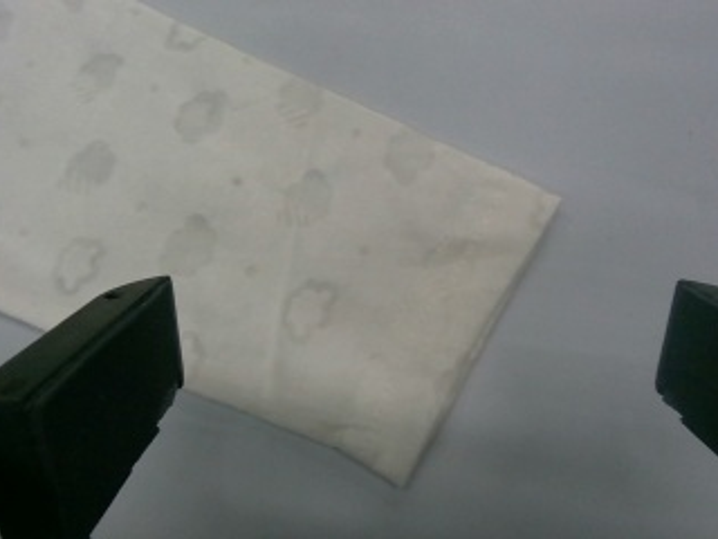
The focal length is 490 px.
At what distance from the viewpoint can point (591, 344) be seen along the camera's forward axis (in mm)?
128

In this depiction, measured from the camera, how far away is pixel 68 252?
144 millimetres

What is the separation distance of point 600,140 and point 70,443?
5.84 inches

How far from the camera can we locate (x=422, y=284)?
0.134m

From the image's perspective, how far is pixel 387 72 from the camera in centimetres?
15.4

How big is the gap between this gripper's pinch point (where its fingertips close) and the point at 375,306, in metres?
0.022

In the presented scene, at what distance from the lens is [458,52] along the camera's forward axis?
15.4 cm

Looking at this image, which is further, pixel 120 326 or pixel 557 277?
pixel 557 277

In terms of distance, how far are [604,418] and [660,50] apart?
11.5cm

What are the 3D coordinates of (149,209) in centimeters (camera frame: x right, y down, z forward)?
(-6.2, -1.8, 14.6)

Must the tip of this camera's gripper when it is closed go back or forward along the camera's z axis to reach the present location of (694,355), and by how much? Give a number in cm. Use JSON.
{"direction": "back", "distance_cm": 2.9}

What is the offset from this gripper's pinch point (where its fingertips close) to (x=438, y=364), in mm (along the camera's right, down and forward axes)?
(9, 19, 16)

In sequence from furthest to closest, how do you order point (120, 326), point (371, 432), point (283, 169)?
point (283, 169) > point (371, 432) > point (120, 326)

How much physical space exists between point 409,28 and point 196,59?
0.070 meters

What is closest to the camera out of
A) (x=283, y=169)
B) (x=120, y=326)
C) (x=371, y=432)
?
(x=120, y=326)

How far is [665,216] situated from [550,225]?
1.29 inches

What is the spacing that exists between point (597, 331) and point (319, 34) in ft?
0.410

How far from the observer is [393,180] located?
143mm

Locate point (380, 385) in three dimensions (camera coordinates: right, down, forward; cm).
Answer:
(0.6, 3.0, 12.7)

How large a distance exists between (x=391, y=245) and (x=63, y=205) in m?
0.099

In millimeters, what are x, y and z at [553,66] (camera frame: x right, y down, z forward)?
(61, -64, 151)

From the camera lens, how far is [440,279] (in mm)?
134

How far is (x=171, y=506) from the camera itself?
0.125m

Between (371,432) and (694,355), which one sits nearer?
(694,355)

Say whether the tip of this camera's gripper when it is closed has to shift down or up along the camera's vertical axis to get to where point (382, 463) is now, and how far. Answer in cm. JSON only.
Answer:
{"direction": "down", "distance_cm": 4.3}

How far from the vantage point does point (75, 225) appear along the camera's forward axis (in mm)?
146

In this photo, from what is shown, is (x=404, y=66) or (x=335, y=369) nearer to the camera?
(x=335, y=369)
